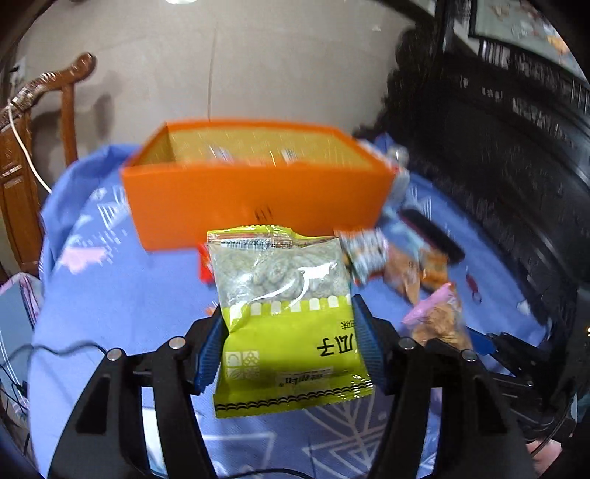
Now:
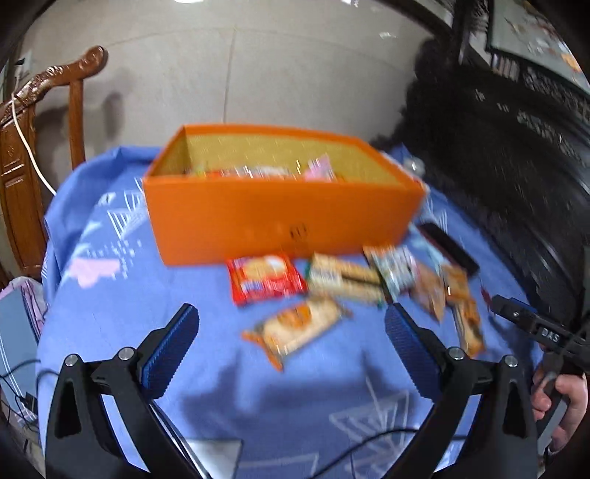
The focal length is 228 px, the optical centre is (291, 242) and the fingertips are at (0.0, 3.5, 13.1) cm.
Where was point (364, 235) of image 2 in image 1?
[335, 218]
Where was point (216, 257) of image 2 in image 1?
[189, 240]
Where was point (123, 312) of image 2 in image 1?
[106, 295]
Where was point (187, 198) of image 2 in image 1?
[160, 187]
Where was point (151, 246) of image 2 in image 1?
[133, 233]
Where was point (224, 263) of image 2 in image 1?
[196, 246]
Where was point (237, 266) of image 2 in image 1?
[207, 248]
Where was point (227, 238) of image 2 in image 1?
[199, 223]
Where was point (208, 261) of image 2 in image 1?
[182, 245]
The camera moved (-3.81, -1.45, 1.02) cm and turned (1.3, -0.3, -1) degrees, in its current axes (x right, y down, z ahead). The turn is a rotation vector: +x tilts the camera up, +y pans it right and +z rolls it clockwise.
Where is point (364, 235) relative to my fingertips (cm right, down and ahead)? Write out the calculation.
In image 1: (335, 218)
Lens distortion: too large to triangulate
Depth by eye ≈ 28.9 cm
Right of the camera ≈ 9.6 cm
Down from the camera ≈ -0.9 cm
From the fingertips = (right, down, depth) - fingertips = (9.6, -0.9, 28.9) - (0.0, 3.5, 13.1) = (9.6, -4.4, 15.8) cm
Between the fingers? no
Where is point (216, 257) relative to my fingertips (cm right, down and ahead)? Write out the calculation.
In image 1: (189, 240)
Lens distortion: too large to triangulate
Depth by eye ≈ 25.2 cm
Right of the camera ≈ -8.7 cm
Down from the camera ≈ 1.6 cm
From the fingertips = (right, down, depth) - fingertips = (-8.7, 1.6, 25.2) - (0.0, 3.5, 13.1) = (-8.7, -1.9, 12.1) cm
Between the fingers? no
